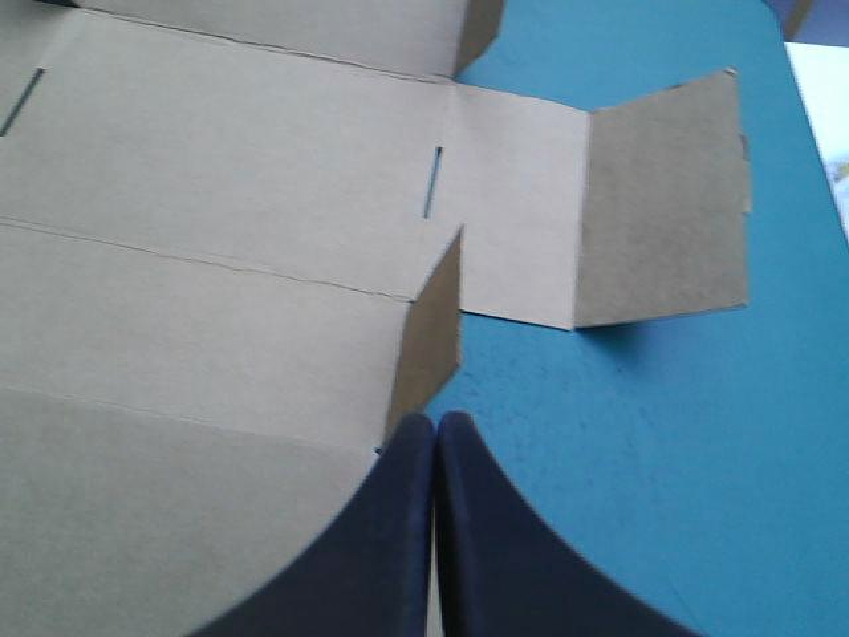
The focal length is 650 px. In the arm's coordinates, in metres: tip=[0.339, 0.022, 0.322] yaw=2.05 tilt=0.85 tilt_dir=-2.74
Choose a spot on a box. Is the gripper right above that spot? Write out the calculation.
Box: at (199, 174)
Going straight down, the gripper lands at: (375, 570)
Error right in the picture: about -0.126 m
Error up in the picture: about 0.230 m
Picture right, in the arm's axes = (cos(yaw), sin(yaw)) = (cos(2.05), sin(2.05)) = (-0.461, 0.887)
Picture up, in the arm's axes = (-sin(yaw), cos(yaw)) = (-0.887, -0.461)
Move = error right * picture right + error up * picture up = -0.126 * (-0.461, 0.887) + 0.230 * (-0.887, -0.461) = (-0.146, -0.218) m
New position = tip + move = (0.339, 0.022) + (-0.146, -0.218) = (0.193, -0.196) m
Length of the move = sqrt((-0.146)^2 + (-0.218)^2) = 0.262 m
Lined up (within 0.02 m)? 0.262 >= 0.02, so no
